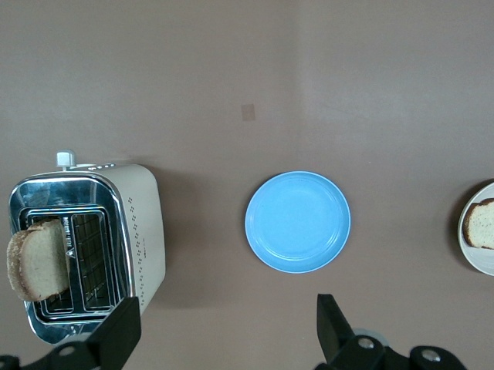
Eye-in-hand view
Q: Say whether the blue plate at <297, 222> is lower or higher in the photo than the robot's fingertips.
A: Higher.
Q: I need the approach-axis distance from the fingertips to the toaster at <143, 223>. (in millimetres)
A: 293 millimetres.
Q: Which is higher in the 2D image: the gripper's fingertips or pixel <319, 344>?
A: The gripper's fingertips.
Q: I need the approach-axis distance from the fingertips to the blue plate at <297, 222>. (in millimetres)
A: 410 millimetres.
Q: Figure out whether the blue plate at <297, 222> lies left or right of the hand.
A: Right.
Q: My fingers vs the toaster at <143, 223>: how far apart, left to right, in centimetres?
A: Left: 15.3 centimetres.
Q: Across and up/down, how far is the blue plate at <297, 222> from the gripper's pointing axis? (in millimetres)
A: Right: 102 millimetres, down: 39 millimetres.
